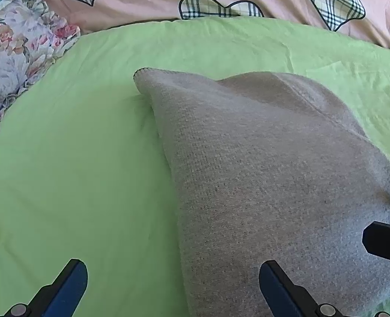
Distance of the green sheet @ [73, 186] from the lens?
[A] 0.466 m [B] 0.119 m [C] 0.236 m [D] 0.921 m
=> C
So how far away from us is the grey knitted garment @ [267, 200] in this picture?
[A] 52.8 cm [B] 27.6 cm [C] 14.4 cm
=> C
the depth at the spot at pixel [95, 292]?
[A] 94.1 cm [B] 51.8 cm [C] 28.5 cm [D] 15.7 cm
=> D
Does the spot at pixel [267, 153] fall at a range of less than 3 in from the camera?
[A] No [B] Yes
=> A
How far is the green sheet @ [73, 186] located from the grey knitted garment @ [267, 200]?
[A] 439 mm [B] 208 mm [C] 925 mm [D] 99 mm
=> B
